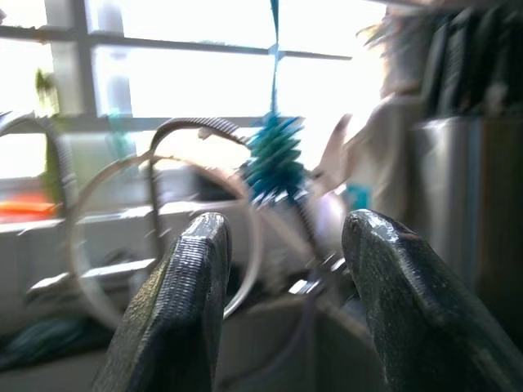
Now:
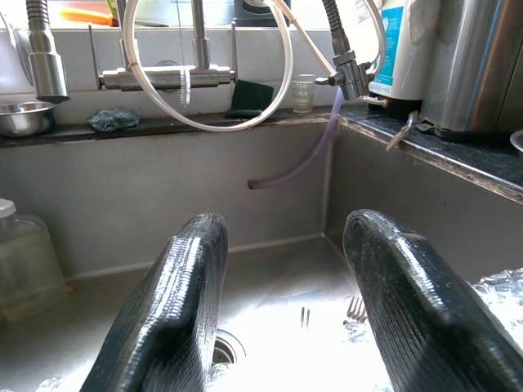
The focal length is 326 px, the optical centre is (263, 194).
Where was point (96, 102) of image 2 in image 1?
[27, 311]
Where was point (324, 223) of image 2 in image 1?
out of view
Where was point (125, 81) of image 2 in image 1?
[67, 289]
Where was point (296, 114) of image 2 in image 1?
[269, 294]
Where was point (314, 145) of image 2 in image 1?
[292, 326]
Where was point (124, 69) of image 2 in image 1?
[67, 274]
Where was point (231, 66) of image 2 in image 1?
hidden
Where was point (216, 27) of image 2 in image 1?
[175, 210]
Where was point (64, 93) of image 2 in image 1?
out of view
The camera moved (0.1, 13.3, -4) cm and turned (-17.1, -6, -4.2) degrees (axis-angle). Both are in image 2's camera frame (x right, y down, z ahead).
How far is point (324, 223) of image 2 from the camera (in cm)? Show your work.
Match in image 1: out of view, so can't triangulate
Estimated depth ≈ 60.9 cm
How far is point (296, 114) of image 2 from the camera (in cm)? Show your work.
Match in image 1: (269, 294)
Lens distortion: small
With the camera's turn undone = (269, 294) rotated by (17.1, 6, 4.2) degrees = (299, 195)
Parallax in y = 195 − 114 = 81 px
Pixels from centre = 195 − 194 = 1 px
Depth = (focal length × move down − pixels from centre × move ahead) ÷ parallax = (326 × 13.3 − 1 × (-4)) ÷ 81 = (4335.8 − (-4)) ÷ 81 = 4339.8 ÷ 81 = 53.6 cm
